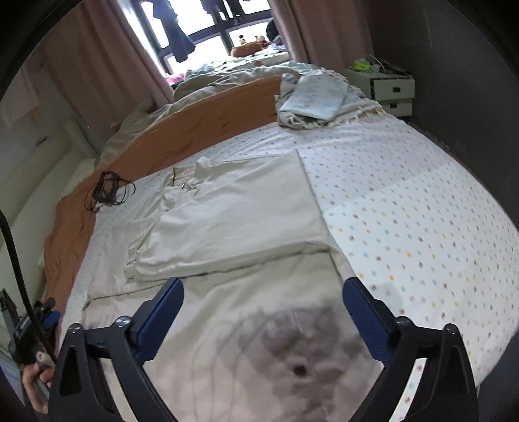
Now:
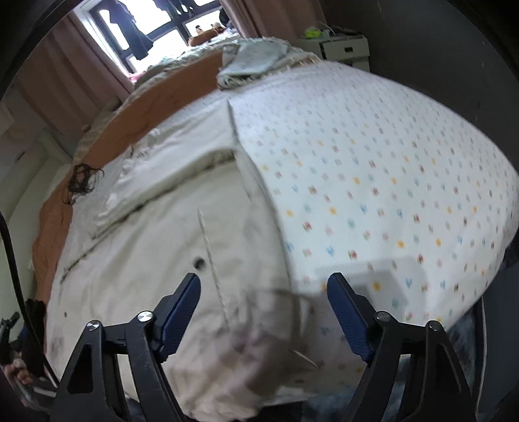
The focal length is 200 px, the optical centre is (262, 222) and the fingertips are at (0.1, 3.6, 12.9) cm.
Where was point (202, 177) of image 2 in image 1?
[288, 263]
